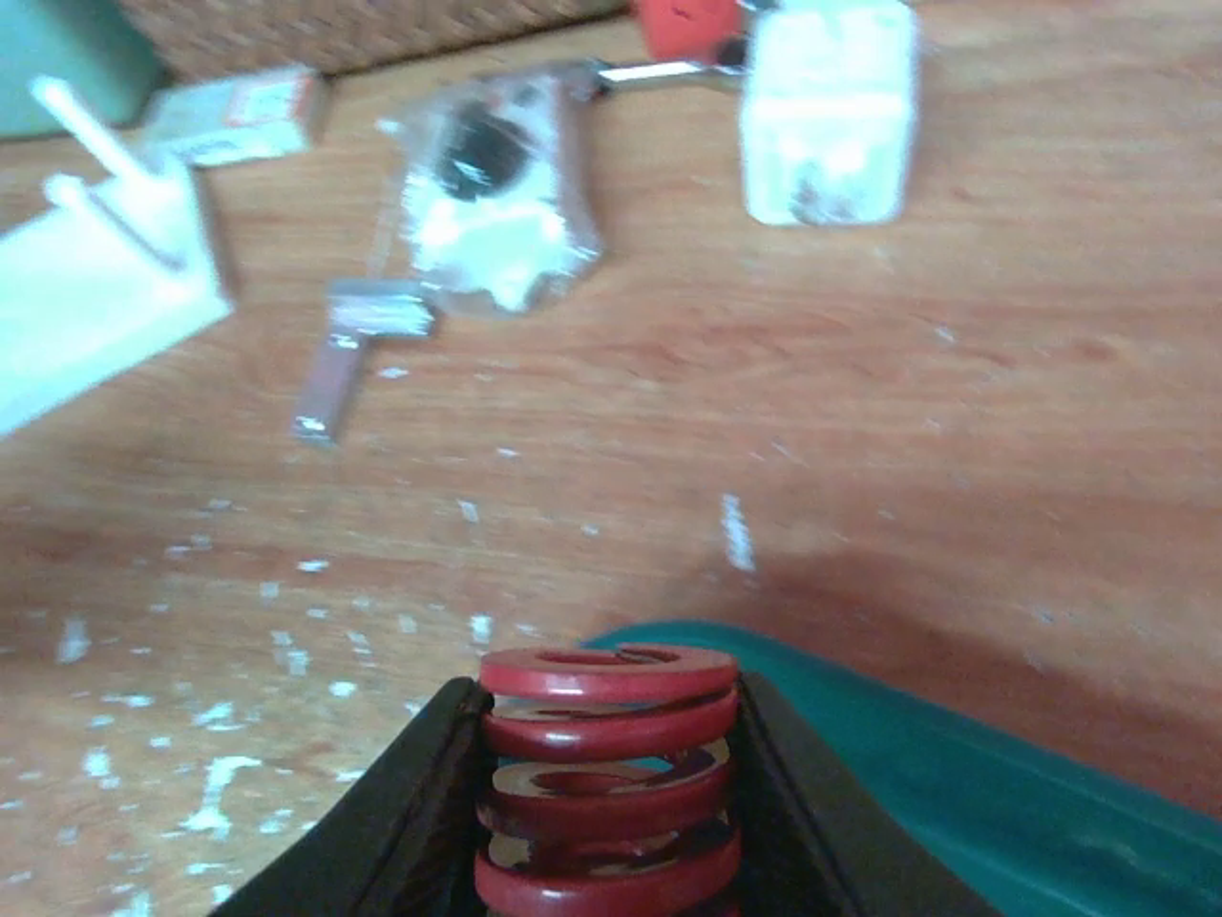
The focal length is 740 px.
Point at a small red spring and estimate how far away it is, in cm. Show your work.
Position in the image: (600, 835)
Endpoints: (493, 780), (728, 780)
Size in pixels = 728 - 493 = 235 px
True size: about 2.4 cm
Depth = focal length * true size / size in pixels = 740 * 2.4 / 235 = 7.6 cm
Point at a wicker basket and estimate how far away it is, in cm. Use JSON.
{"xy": [205, 39], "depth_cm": 39.1}
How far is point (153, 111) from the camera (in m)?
0.411
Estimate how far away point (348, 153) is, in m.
0.384
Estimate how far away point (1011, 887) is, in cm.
18.4
